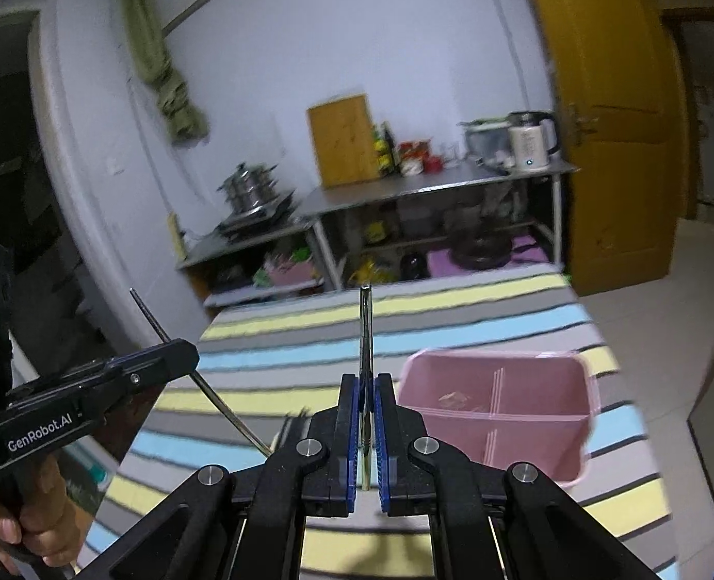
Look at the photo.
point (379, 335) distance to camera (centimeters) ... 50.3
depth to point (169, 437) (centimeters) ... 41.3
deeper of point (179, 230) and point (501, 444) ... point (179, 230)
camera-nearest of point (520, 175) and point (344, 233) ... point (520, 175)
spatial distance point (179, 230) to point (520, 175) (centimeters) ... 151.2
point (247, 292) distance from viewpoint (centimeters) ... 145.7
